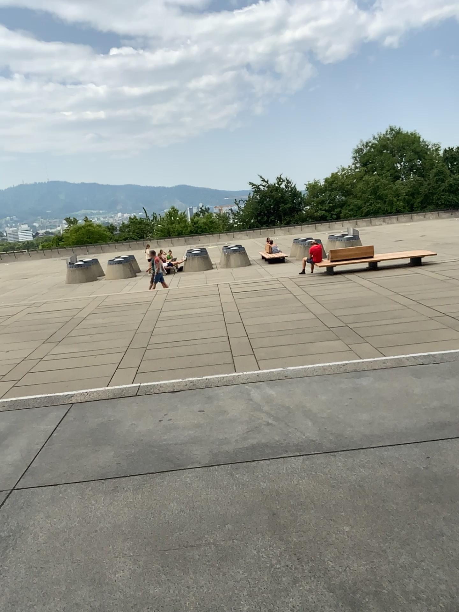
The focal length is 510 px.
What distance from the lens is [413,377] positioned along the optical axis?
4.04 metres

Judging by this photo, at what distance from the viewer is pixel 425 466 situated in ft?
8.84

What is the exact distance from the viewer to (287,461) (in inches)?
116

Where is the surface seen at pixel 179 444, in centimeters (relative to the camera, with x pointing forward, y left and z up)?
(325, 33, -89)

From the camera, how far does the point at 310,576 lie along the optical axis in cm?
198

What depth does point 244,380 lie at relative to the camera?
4570mm

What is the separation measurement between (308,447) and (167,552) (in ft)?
3.75

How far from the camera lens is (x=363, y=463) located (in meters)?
2.80

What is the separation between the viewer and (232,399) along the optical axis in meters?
4.05

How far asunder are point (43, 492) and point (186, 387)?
5.97 ft

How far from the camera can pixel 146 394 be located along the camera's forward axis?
441 cm

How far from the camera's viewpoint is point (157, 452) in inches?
125

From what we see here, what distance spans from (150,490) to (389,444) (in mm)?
1394

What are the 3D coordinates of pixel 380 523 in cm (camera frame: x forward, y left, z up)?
(226, -66, -97)

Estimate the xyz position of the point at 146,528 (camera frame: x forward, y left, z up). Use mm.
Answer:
(2393, 397, -1052)

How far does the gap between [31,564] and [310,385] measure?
101 inches

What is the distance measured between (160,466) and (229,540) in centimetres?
86
